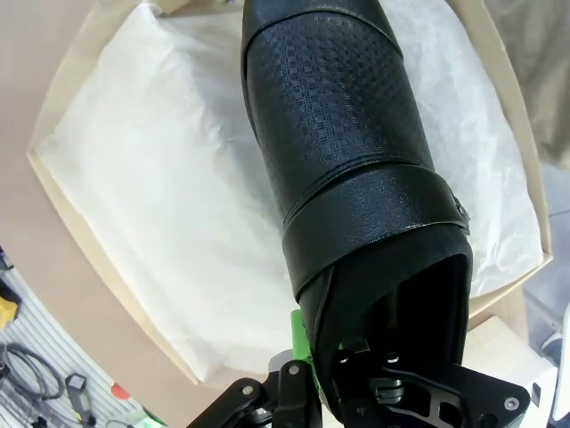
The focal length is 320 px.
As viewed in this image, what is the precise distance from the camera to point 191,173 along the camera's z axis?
229 mm

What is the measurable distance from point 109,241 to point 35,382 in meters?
1.859

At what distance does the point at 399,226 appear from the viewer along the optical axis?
9.3 centimetres

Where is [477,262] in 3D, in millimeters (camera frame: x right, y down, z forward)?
(146, 24, 223)

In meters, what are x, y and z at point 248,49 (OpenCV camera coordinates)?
(-0.019, -0.079, 0.124)

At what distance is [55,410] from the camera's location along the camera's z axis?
1.410 metres

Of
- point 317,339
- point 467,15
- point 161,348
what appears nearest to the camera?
point 317,339

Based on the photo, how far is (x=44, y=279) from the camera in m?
0.357

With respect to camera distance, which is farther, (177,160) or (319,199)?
(177,160)

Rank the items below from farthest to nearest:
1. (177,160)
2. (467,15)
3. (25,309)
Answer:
1. (25,309)
2. (177,160)
3. (467,15)

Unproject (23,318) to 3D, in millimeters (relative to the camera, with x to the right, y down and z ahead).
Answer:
(-1290, 417, 1127)

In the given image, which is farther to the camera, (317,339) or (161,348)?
(161,348)

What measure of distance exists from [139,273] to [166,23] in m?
0.264

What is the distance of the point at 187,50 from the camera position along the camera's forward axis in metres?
0.171

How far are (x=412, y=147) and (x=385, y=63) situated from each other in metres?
0.037

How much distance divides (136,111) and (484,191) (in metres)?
0.270

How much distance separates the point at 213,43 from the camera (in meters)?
0.171

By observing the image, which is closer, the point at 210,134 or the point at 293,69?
the point at 293,69

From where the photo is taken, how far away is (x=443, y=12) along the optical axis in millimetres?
168

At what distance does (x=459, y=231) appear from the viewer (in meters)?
0.101

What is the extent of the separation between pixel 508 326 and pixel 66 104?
2.091 feet

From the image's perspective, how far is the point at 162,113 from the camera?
210 millimetres

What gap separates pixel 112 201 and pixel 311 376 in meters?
0.297
